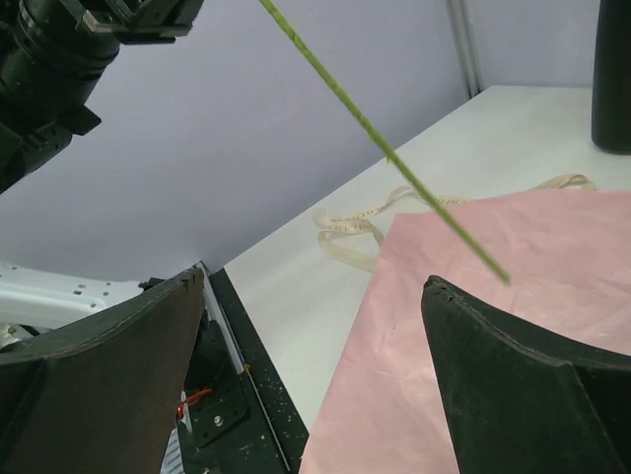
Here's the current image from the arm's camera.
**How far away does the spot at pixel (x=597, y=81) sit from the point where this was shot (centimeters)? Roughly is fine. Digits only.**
49

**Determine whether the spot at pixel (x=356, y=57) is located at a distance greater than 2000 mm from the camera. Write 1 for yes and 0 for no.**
0

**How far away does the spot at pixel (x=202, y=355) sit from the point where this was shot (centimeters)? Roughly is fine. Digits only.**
47

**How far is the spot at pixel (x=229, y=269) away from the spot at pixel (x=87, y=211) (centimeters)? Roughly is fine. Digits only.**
26

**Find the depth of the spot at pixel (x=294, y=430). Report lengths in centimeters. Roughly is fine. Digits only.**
40

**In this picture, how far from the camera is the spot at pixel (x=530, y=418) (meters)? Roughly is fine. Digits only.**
0.07

